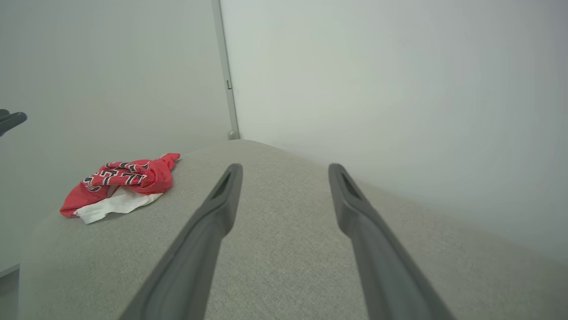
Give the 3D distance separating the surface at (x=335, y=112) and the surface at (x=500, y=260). Approximately 46 cm.
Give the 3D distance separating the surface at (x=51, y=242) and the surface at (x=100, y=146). Approximately 43 cm.
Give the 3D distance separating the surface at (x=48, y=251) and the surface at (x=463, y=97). Approximately 76 cm.
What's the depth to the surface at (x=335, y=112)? 62 cm or so.
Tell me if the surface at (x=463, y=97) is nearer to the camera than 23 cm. no
